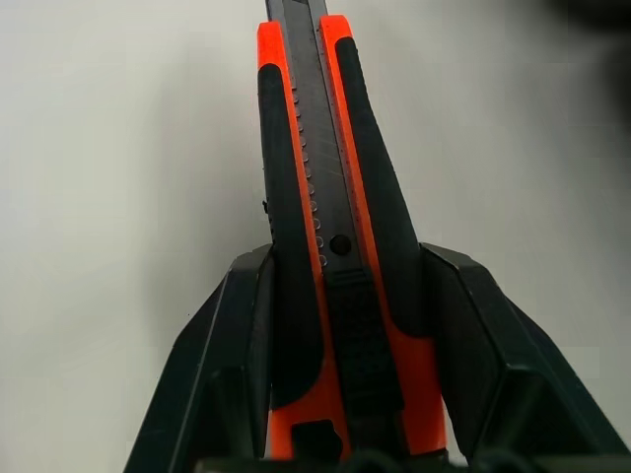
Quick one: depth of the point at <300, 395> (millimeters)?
about 78 mm
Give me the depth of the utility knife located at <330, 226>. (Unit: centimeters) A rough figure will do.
about 9 cm
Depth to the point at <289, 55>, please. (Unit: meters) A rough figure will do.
about 0.11 m
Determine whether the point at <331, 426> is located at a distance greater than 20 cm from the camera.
nope
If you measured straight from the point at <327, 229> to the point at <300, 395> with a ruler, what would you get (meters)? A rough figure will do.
about 0.04 m
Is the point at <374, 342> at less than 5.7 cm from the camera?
nope
